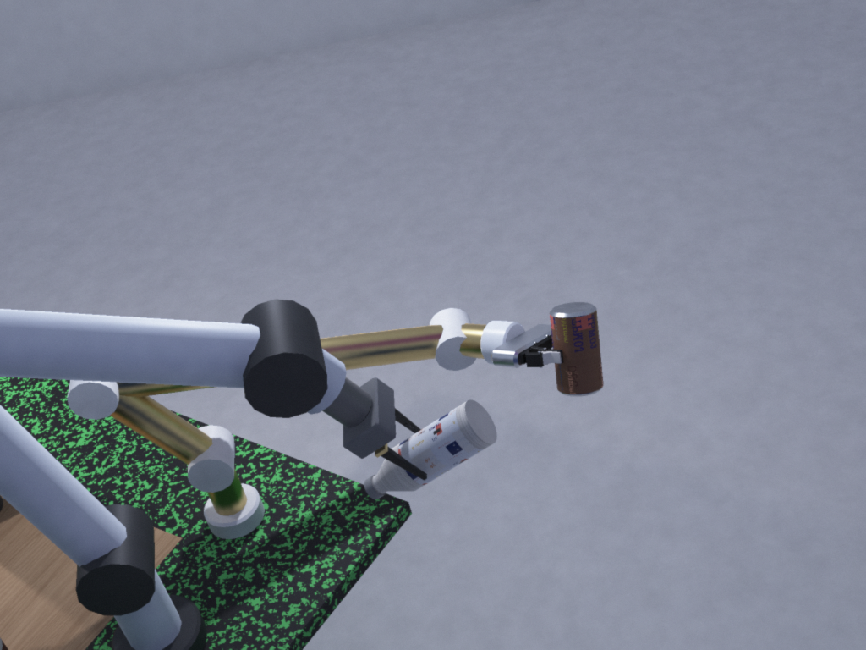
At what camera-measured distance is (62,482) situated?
4.619 ft

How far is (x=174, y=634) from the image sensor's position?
1.591m

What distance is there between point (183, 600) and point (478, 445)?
50.0cm

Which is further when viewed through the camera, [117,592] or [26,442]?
[117,592]

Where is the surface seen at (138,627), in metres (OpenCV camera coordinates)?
(-0.387, 0.397, 1.549)

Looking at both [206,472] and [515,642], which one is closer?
[206,472]

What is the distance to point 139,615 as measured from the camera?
153.6 cm

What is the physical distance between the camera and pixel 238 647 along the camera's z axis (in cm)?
160.5

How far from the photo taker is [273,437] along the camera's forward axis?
117.63 inches

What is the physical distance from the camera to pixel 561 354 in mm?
1647

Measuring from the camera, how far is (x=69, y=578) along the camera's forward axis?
1.764m

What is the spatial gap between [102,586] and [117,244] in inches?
100.04

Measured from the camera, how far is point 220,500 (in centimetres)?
173.3

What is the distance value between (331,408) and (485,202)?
229.8cm

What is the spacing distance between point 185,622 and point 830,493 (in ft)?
4.902

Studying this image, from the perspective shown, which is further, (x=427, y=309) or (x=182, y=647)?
(x=427, y=309)

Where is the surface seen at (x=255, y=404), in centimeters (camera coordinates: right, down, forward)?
(-20.2, 9.1, 134.6)
